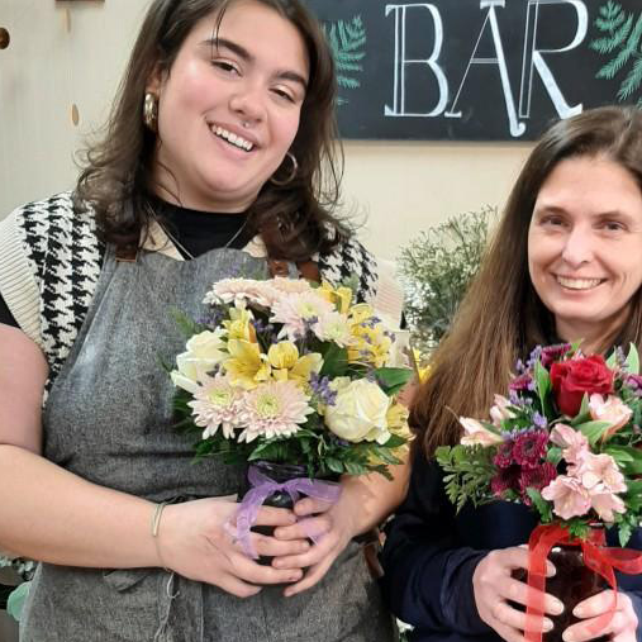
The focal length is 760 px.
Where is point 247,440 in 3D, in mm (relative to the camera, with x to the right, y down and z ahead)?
(-78, 128, 833)

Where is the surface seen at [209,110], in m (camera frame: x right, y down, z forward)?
(-0.15, -0.28, 1.03)

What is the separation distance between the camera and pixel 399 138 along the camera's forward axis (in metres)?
2.33

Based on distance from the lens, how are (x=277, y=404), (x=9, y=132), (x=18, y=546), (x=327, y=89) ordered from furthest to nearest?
(x=9, y=132), (x=327, y=89), (x=18, y=546), (x=277, y=404)

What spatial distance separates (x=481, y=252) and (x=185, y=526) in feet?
4.63

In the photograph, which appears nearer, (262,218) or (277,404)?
(277,404)

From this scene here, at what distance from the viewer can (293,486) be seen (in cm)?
90

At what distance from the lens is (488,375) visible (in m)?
1.16

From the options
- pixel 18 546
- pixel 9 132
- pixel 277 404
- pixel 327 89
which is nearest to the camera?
pixel 277 404

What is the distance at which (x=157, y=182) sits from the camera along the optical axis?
1.13 m

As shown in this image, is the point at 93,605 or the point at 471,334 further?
the point at 471,334

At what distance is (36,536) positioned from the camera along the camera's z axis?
3.19ft

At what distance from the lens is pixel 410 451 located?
121 centimetres

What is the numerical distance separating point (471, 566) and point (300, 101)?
71 cm

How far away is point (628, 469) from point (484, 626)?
1.26 feet

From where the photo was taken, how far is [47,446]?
104 centimetres

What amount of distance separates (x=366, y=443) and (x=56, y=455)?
16.8 inches

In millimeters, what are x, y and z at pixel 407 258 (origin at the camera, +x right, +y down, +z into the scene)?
(265, -191, 2318)

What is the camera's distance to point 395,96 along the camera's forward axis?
2.30m

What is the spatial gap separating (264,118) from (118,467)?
50 centimetres

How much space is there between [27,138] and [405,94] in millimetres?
1349

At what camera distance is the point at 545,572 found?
2.89 ft

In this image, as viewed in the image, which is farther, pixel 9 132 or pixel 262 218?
pixel 9 132
